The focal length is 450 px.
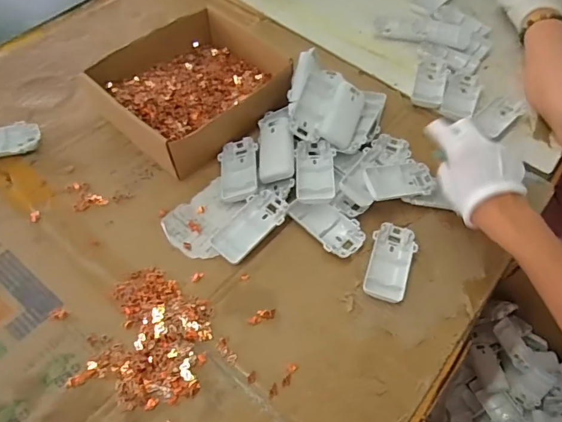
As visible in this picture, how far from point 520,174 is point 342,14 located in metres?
0.429

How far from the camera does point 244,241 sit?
1.671ft

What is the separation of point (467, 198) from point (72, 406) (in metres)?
0.441

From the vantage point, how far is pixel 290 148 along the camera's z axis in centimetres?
55.9

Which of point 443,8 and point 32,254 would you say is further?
point 443,8

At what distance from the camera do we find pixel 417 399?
1.398 feet

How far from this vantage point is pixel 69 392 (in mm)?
430

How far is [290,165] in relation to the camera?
0.551 meters

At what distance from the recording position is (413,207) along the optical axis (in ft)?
1.794

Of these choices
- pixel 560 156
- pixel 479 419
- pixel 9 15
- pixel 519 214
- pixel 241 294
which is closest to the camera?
pixel 519 214

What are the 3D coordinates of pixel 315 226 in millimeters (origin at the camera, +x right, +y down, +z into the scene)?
(41, 19, 525)

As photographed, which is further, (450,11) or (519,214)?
(450,11)

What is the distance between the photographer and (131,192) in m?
0.561

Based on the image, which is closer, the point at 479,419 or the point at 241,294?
the point at 241,294

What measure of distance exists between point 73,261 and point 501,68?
0.648 meters

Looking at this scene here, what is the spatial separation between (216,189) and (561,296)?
39.3cm

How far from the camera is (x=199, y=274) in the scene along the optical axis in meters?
0.496

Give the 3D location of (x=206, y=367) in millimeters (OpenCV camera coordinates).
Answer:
(-73, 155, 442)

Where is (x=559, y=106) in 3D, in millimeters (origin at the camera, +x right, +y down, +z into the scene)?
(374, -139, 580)

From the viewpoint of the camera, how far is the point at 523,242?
1.396ft

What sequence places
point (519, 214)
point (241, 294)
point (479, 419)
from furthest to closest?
1. point (479, 419)
2. point (241, 294)
3. point (519, 214)

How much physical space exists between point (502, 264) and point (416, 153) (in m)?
0.183

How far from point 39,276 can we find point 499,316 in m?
0.681
